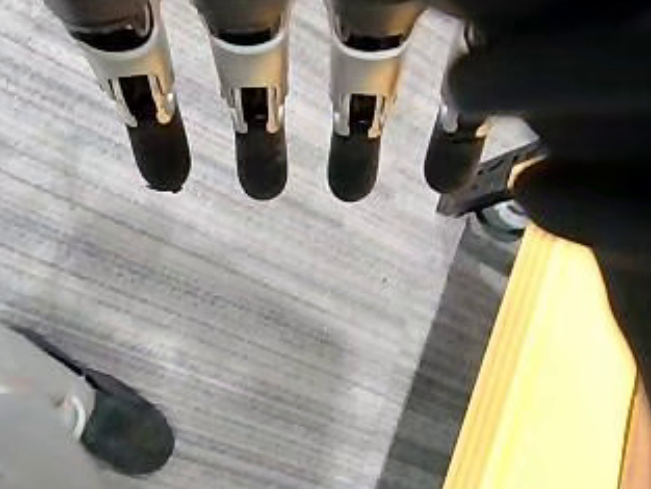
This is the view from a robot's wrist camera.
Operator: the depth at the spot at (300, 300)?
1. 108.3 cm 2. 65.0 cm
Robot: 2
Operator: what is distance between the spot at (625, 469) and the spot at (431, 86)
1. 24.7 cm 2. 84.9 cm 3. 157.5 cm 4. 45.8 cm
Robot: 4
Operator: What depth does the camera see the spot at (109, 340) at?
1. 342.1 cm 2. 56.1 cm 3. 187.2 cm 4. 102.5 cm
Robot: 2
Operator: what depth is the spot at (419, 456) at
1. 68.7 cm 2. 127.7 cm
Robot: 1
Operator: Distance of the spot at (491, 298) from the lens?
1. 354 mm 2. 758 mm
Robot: 2
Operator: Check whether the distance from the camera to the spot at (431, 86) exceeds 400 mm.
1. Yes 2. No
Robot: 1
